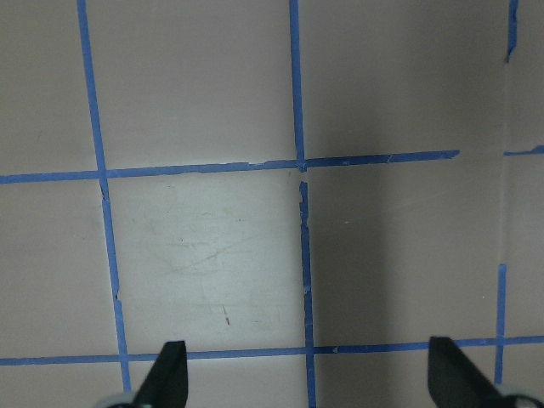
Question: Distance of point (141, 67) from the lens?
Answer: 45.7 cm.

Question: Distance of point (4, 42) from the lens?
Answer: 45.6 cm.

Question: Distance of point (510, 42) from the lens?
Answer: 44.5 cm.

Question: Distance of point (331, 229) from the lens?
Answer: 48.3 cm.

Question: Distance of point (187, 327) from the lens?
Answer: 50.7 cm.

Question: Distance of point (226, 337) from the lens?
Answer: 50.8 cm.

